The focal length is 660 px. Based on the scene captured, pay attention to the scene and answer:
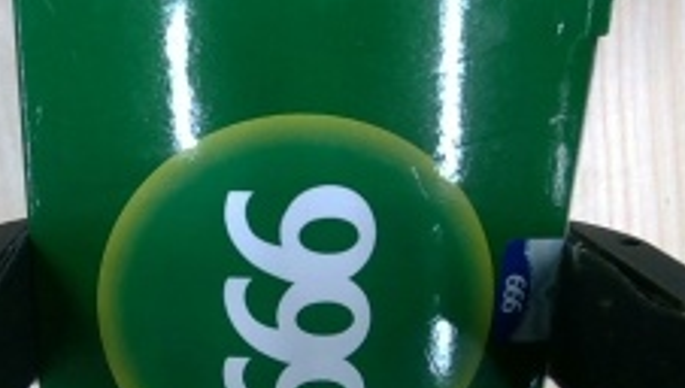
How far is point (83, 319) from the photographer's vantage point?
86mm

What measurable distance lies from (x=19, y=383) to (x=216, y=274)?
0.030 meters

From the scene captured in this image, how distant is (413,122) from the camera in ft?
0.285

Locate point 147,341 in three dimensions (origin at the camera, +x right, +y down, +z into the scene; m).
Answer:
(-0.027, 0.020, 0.087)

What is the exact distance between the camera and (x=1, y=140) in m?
0.242

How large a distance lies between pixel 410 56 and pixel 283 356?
4.3 cm

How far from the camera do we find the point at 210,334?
8.8 cm

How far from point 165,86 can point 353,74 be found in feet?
0.077

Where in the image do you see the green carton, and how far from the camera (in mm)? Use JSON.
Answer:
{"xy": [304, 262], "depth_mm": 88}

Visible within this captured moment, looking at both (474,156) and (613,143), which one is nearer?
(474,156)

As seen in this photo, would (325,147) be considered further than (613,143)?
No

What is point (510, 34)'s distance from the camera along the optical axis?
0.087 m

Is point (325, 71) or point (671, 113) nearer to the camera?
point (325, 71)

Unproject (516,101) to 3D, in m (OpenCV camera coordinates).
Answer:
(0.022, -0.012, 0.089)

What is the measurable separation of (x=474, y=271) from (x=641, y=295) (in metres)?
0.020

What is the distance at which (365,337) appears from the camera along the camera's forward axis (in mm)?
91

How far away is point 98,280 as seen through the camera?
0.085 metres

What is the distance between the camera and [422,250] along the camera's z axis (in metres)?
0.090
